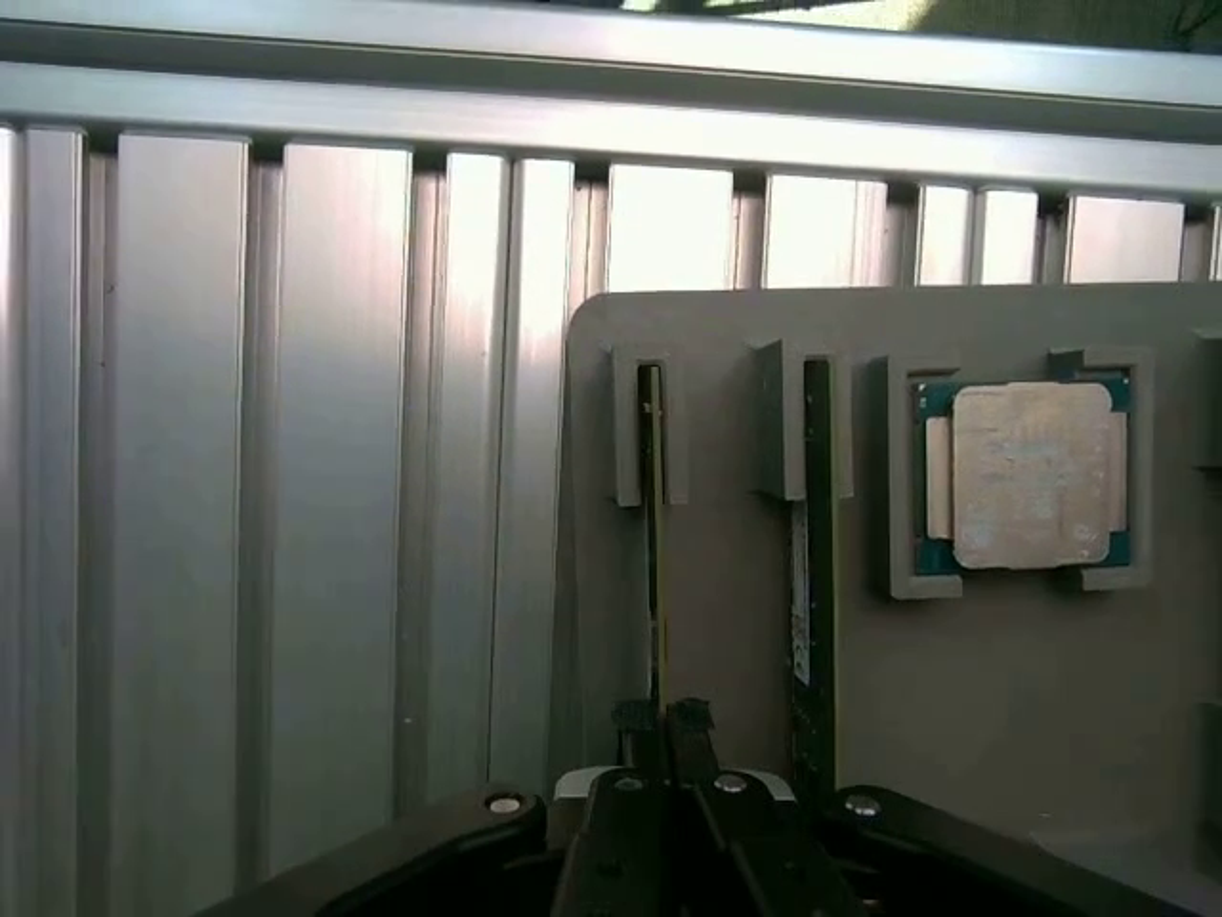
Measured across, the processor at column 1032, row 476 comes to 5.0 cm.
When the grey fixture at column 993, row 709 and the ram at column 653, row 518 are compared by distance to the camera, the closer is the ram.
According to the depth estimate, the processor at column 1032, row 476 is 17.5 cm from the camera.
